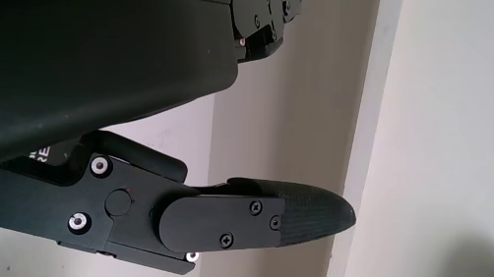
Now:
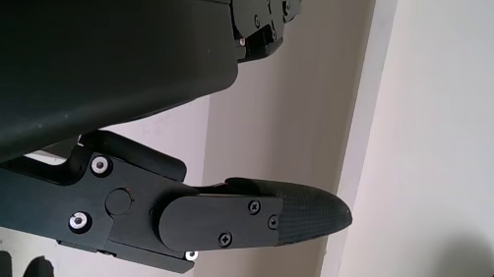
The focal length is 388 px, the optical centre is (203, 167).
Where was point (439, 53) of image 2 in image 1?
[440, 55]
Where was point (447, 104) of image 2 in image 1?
[449, 106]
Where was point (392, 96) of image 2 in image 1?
[393, 99]
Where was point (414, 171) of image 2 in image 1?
[418, 174]
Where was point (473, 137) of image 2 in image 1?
[477, 138]
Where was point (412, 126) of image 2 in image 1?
[415, 128]
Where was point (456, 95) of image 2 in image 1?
[458, 97]
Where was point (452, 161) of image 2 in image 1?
[456, 163]
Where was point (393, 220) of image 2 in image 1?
[397, 223]
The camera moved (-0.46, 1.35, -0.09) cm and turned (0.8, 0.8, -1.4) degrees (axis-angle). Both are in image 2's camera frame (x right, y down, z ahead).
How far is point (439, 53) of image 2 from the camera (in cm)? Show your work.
Match in image 1: (440, 55)
Lens distortion: small
Corrected for the turn = (440, 55) rotated by (-0.8, -0.8, 1.4) degrees = (434, 67)
Shift in y = 67 - 53 = 14 px
Pixels from centre = 67 - 167 = -100 px
Depth = (focal length × move down - pixels from centre × move ahead) / shift = (388 × 1.35 - (-100) × (-0.09)) / 14 = (523.8 - 9) / 14 = 514.8 / 14 = 36.8 cm
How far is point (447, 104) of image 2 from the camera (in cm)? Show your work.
Match in image 1: (449, 106)
Lens distortion: small
Corrected for the turn = (449, 106) rotated by (-0.8, -0.8, 1.4) degrees = (442, 118)
Shift in y = 118 - 104 = 14 px
Pixels from centre = 118 - 167 = -49 px
Depth = (focal length × move down - pixels from centre × move ahead) / shift = (388 × 1.35 - (-49) × (-0.09)) / 14 = (523.8 - 4.41) / 14 = 519.39 / 14 = 37.1 cm
